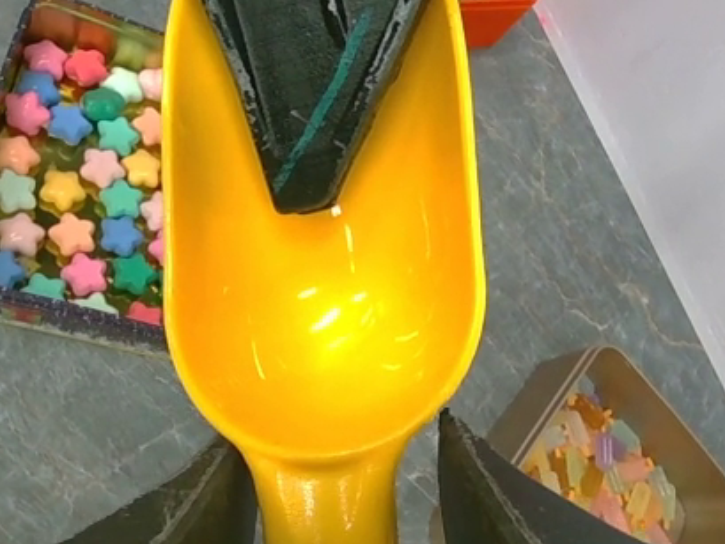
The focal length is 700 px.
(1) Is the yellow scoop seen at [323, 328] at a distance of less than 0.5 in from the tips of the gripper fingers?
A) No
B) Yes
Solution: A
